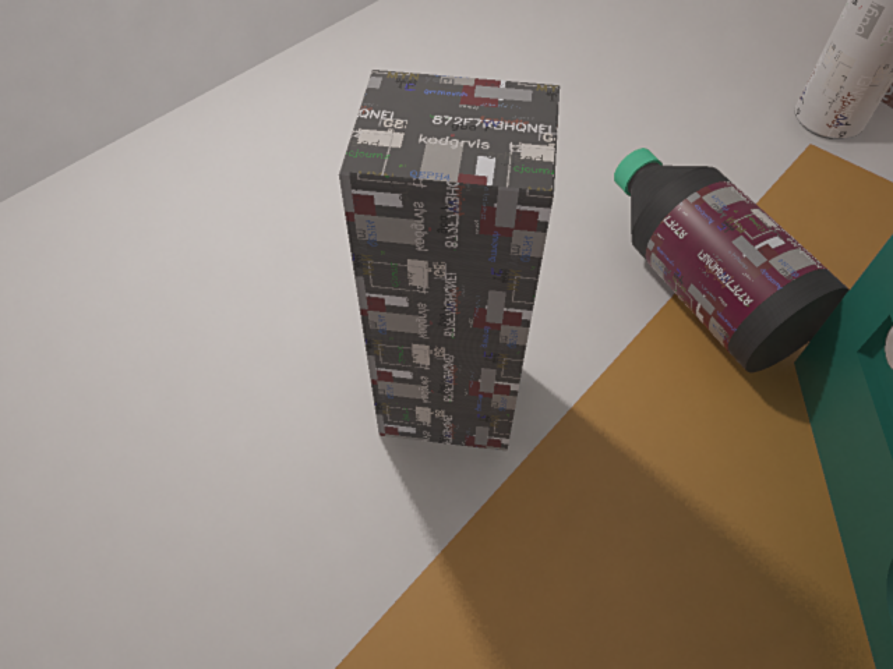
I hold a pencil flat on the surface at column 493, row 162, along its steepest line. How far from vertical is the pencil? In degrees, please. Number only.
90
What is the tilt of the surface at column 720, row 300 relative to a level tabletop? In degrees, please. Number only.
71
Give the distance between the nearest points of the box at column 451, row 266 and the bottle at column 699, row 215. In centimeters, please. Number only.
10.2
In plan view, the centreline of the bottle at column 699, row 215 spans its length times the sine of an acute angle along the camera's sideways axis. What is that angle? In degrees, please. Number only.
28
